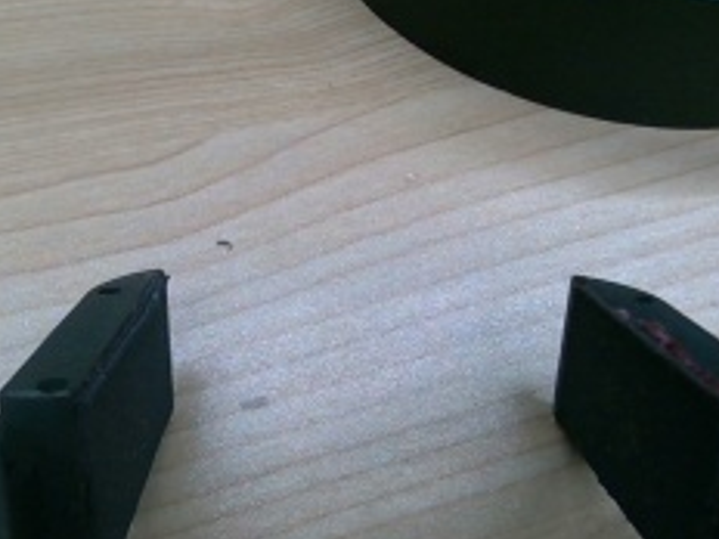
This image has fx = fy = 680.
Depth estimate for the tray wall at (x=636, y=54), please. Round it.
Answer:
13 centimetres
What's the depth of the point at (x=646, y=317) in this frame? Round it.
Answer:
8 centimetres
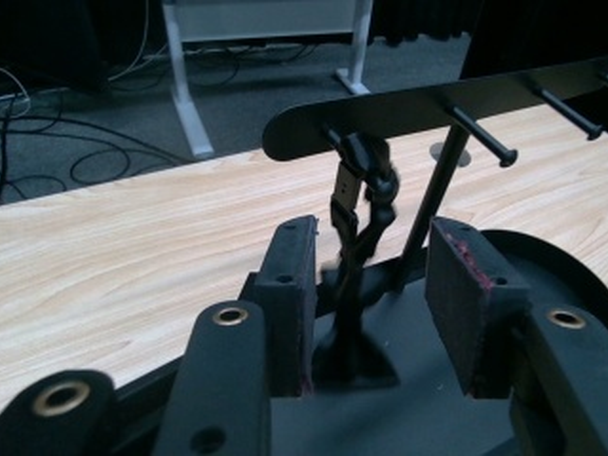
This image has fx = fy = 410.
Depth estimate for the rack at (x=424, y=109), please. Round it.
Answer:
18 centimetres
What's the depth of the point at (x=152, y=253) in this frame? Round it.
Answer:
35 centimetres
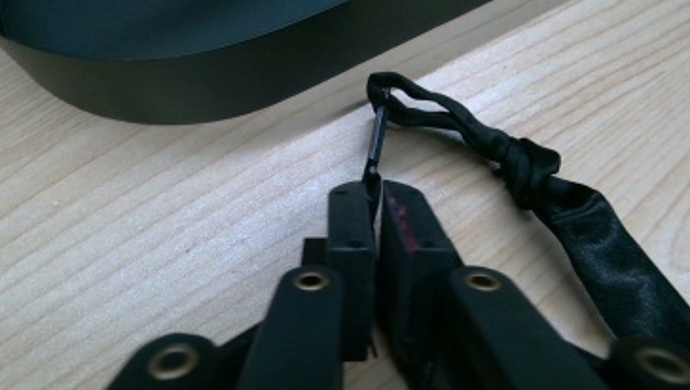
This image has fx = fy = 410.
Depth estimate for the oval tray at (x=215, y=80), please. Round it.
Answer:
11 centimetres
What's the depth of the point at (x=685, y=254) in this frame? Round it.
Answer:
11 centimetres
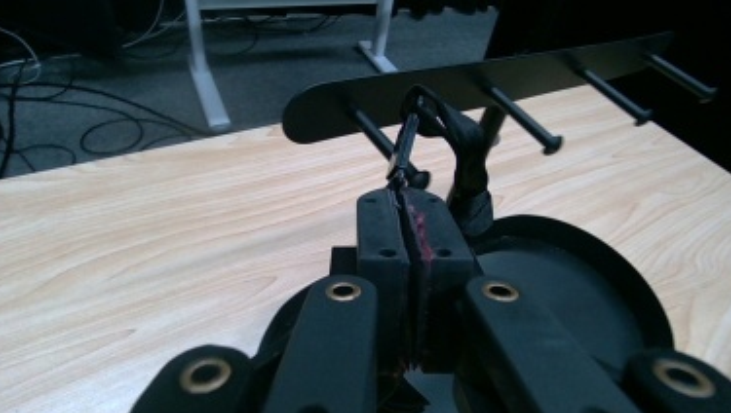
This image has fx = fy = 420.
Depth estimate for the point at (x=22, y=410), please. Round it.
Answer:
23 centimetres
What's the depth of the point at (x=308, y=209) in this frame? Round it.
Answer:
36 centimetres
